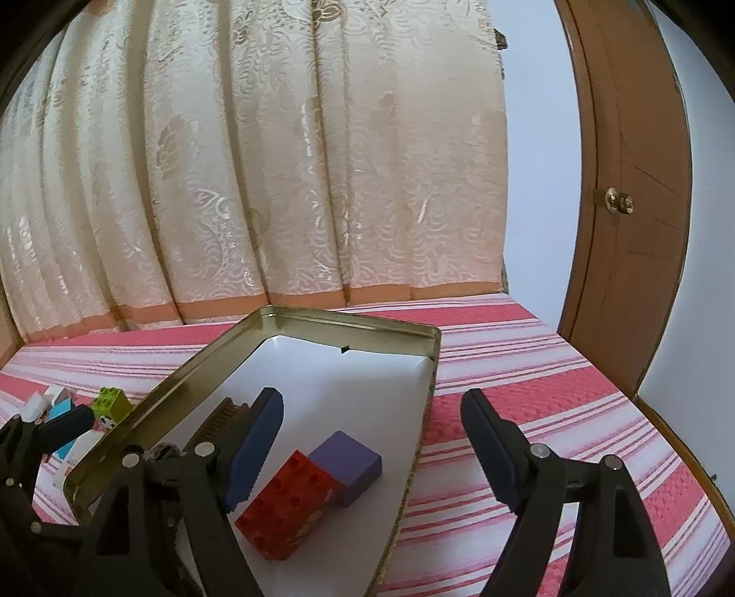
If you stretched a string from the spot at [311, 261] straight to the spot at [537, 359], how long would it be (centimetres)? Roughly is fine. 31 centimetres
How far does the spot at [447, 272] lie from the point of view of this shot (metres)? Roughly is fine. 0.41 metres
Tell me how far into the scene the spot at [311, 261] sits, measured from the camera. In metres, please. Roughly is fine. 0.37 metres
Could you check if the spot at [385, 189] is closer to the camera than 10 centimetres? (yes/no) no
